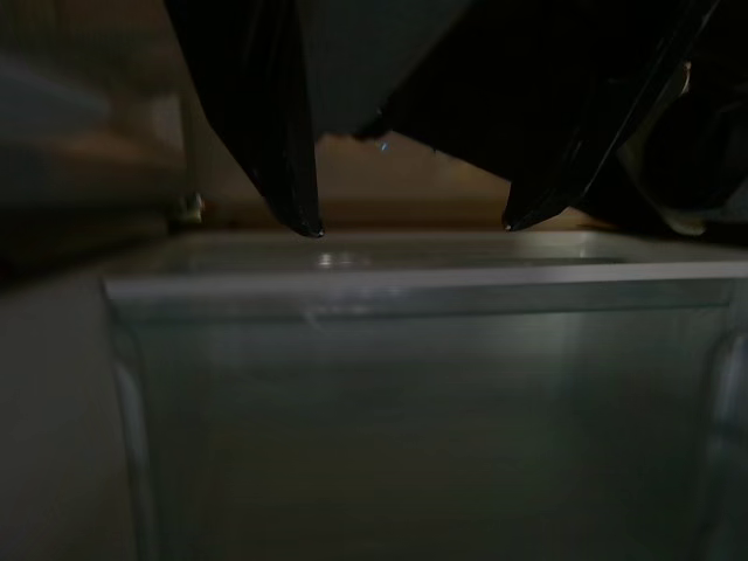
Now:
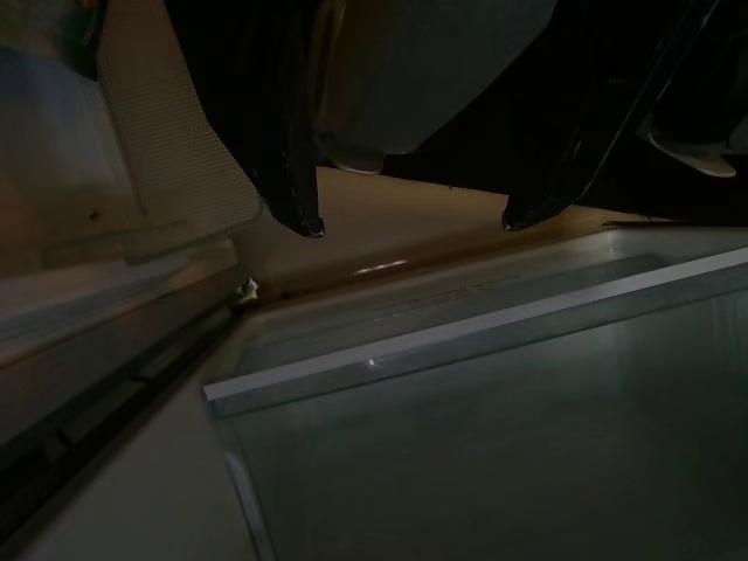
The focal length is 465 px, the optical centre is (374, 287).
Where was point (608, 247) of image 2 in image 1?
[580, 246]
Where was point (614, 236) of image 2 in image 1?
[588, 237]
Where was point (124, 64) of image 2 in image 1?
out of view
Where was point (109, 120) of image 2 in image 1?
out of view
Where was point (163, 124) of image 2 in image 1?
out of view
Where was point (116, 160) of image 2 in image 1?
out of view
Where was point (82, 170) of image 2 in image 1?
out of view
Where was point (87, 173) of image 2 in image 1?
out of view
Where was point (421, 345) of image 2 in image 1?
[373, 289]
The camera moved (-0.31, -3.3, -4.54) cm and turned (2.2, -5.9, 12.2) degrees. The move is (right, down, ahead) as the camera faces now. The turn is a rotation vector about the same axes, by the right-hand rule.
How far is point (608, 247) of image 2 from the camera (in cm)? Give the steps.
Same point in image 1: (580, 246)
Lens distortion: small
With the camera's turn undone = (580, 246) rotated by (-2.2, 5.9, -12.2) degrees = (626, 212)
Shift in y = 212 - 247 = -35 px
Pixels from centre = 212 - 287 = -75 px
Depth = (focal length * move down - pixels from centre * move ahead) / shift = (465 * (-3.3) - (-75) * (-4.54)) / (-35) = (-1534.5 - 340.5) / (-35) = -1875 / (-35) = 53.6 cm
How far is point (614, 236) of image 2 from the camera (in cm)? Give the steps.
Same point in image 1: (588, 237)
Lens distortion: small
With the camera's turn undone = (588, 237) rotated by (-2.2, 5.9, -12.2) degrees = (633, 201)
Shift in y = 201 - 236 = -35 px
Pixels from centre = 201 - 287 = -86 px
Depth = (focal length * move down - pixels from centre * move ahead) / shift = (465 * (-3.3) - (-86) * (-4.54)) / (-35) = (-1534.5 - 390.44) / (-35) = -1924.94 / (-35) = 55.0 cm
